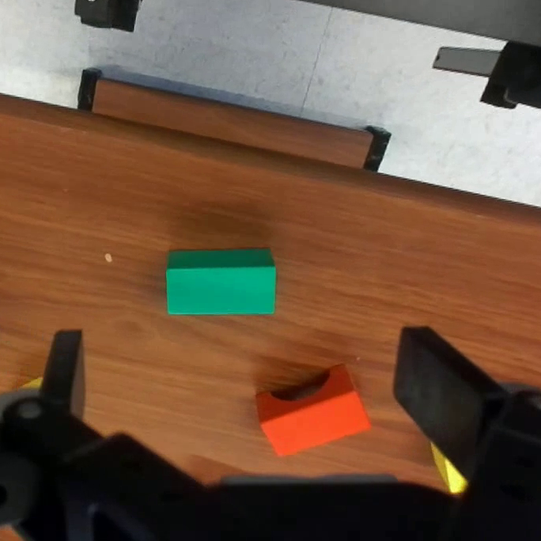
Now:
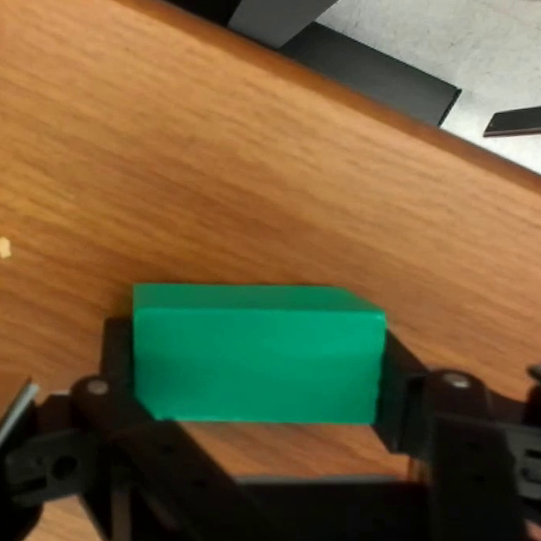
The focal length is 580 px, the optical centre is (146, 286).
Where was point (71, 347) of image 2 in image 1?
[146, 296]
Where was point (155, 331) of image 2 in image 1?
[180, 291]
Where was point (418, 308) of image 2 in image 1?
[310, 253]
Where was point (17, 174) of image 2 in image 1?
[107, 224]
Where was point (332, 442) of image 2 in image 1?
[281, 321]
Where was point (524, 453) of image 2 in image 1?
on the gripper
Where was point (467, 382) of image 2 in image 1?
on the gripper
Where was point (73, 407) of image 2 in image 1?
on the gripper
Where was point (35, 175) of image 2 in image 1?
[116, 223]
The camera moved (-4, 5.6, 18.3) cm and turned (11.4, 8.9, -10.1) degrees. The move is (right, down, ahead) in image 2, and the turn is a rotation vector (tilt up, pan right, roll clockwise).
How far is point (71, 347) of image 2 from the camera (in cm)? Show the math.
Same point in image 1: (146, 296)
Lens distortion: small
Without the rotation = (146, 296) rotated by (-11.4, -8.9, 10.1) degrees = (42, 406)
Disparity in y = 406 − 347 = 59 px
Pixels from centre = 406 − 286 = 120 px
Depth = (focal length × move down − pixels from centre × move ahead) / disparity = (580 × 5.6 − 120 × 18.3) / 59 = (3248 − 2196) / 59 = 1052 / 59 = 17.8 cm
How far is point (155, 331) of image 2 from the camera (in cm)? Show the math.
Same point in image 1: (180, 291)
Lens distortion: small
Without the rotation = (180, 291) rotated by (-11.4, -8.9, 10.1) degrees = (78, 406)
Disparity in x = 78 − 155 = -77 px
Pixels from centre = 78 − 146 = -68 px
Depth = (focal length × move right − pixels from centre × move ahead) / disparity = (580 × (-4) − (-68) × 18.3) / (-77) = (-2320 − (-1244.4)) / (-77) = -1075.6 / (-77) = 14.0 cm
